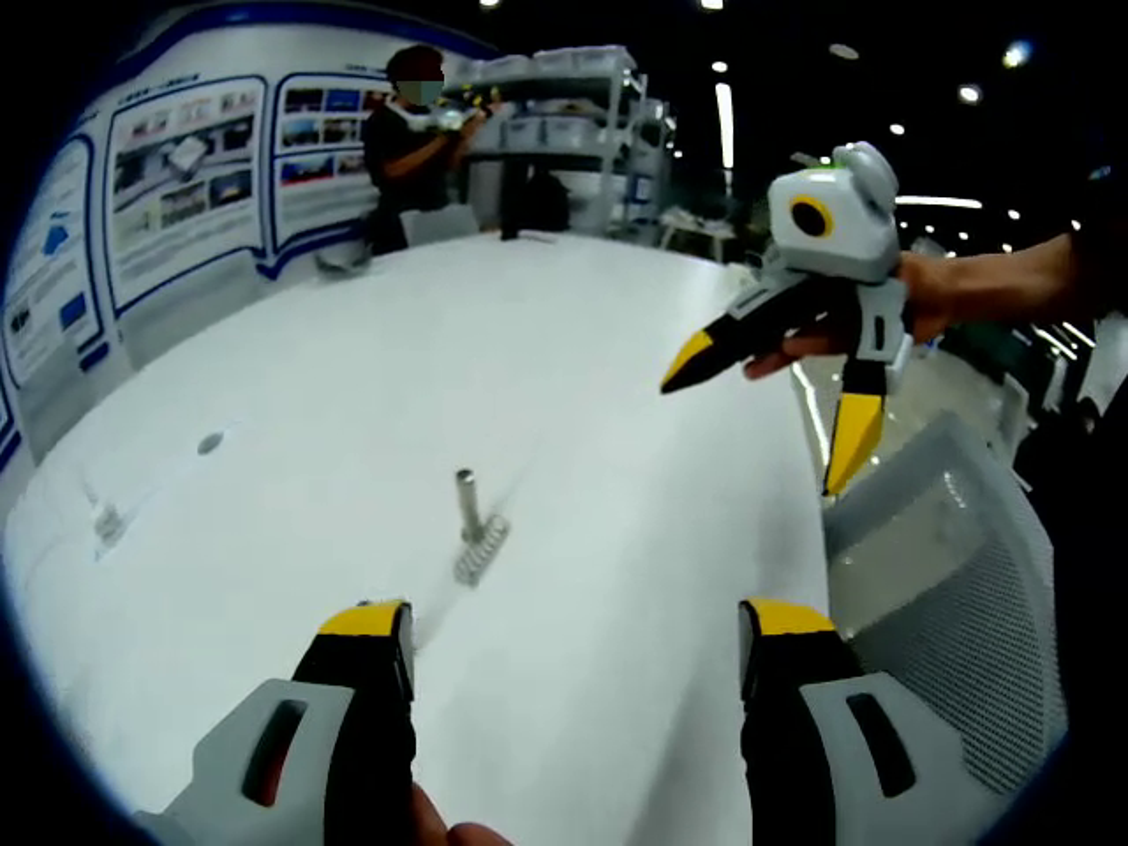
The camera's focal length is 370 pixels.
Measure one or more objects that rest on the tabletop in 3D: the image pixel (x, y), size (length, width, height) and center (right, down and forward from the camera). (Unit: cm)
metal cylinder: [473, 531]; [1.1, 1.1, 5.6]; [-5.8, 5.6, 22.6] cm

